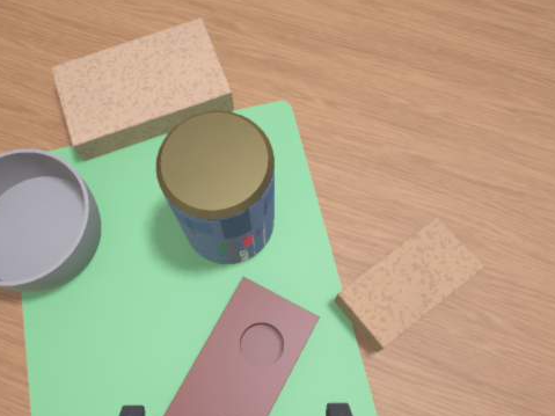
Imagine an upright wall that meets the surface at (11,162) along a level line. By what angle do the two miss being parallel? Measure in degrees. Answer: 2 degrees.
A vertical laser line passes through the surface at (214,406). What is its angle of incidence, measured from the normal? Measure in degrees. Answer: 0 degrees.
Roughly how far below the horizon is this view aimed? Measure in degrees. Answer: 68 degrees.
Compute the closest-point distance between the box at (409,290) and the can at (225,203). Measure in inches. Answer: 2.7 inches.
